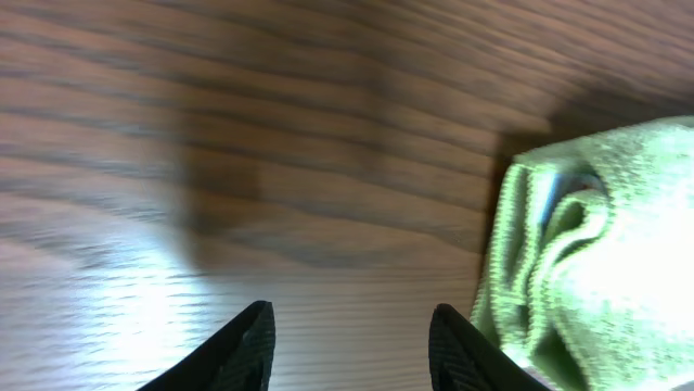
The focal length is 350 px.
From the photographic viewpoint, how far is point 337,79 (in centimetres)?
12.9

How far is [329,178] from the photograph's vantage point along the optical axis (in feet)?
0.44

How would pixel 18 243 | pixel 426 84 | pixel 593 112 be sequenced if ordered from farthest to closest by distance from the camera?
pixel 593 112 > pixel 426 84 > pixel 18 243

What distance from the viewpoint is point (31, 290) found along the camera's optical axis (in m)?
0.11

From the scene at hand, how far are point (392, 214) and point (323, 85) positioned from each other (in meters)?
0.06

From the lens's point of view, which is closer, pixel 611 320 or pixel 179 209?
pixel 179 209

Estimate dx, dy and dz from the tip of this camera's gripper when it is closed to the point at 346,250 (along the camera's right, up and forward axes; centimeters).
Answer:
(0.0, 1.2, 4.7)

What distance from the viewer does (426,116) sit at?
0.14 m

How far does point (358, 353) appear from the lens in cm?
15.2

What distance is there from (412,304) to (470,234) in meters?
0.04

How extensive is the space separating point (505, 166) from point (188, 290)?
141mm

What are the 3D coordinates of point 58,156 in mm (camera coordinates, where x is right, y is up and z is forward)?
(-89, 12, 106)

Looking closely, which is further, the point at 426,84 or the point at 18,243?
the point at 426,84

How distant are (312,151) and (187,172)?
0.144ft

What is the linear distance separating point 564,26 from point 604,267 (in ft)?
0.35

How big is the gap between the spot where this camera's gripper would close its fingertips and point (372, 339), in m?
0.07

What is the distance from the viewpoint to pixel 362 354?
153mm

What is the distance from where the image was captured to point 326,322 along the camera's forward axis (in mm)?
145

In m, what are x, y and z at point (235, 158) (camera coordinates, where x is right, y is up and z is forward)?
(-0.039, 0.013, 0.122)

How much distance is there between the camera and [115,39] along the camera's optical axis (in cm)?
10.6

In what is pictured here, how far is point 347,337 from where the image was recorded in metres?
0.15

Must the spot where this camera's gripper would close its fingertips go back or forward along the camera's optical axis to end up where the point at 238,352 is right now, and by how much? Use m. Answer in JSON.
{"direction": "back", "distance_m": 0.028}

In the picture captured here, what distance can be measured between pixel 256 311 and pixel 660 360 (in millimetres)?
172

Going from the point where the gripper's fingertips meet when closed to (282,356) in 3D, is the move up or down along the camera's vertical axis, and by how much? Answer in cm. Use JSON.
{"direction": "down", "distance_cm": 3.1}

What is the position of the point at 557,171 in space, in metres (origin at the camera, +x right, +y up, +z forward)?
(0.080, 0.010, 0.135)

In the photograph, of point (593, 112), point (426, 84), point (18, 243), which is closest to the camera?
point (18, 243)
